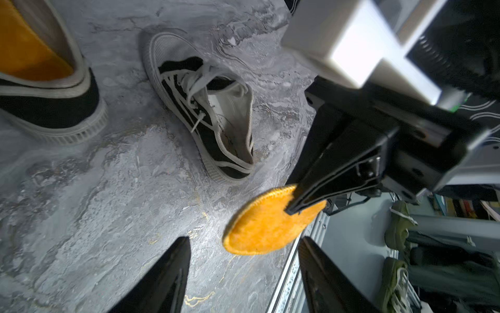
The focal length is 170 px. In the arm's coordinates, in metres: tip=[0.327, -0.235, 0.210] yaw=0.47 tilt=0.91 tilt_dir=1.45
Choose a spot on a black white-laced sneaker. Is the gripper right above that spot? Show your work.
Black white-laced sneaker: at (188, 75)
Spot straight below the gripper: (166, 215)
Error right in the picture ≈ -0.007 m (measured parallel to the ground, though from here the point appears right of the landing spot)
Error up in the picture ≈ 0.168 m
Picture right, in the arm's axes = (cos(yaw), sin(yaw)) = (cos(0.47), sin(0.47)) = (0.892, 0.453)
Picture up, in the arm's axes = (-sin(yaw), cos(yaw)) = (-0.453, 0.892)
Move = error right · picture right + error up · picture up = -0.007 · (0.892, 0.453) + 0.168 · (-0.453, 0.892) = (-0.082, 0.147) m
Target = tip + move = (0.327, -0.235) + (-0.082, 0.147) = (0.245, -0.088) m
Distance to move = √((-0.082)² + 0.147²) = 0.168 m
Lined up (within 0.02 m)? 0.168 ≥ 0.02, so no
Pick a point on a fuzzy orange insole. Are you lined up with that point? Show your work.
Fuzzy orange insole: at (39, 65)
Spot straight below the gripper: (166, 215)
Error right in the picture ≈ -0.146 m
Error up in the picture ≈ 0.147 m
Picture right, in the arm's axes = (cos(yaw), sin(yaw)) = (cos(0.47), sin(0.47)) = (0.892, 0.453)
Picture up, in the arm's axes = (-sin(yaw), cos(yaw)) = (-0.453, 0.892)
Move = error right · picture right + error up · picture up = -0.146 · (0.892, 0.453) + 0.147 · (-0.453, 0.892) = (-0.197, 0.065) m
Target = tip + move = (0.327, -0.235) + (-0.197, 0.065) = (0.130, -0.170) m
Distance to move = √((-0.197)² + 0.065²) = 0.207 m
Lined up (within 0.02 m)? 0.207 ≥ 0.02, so no
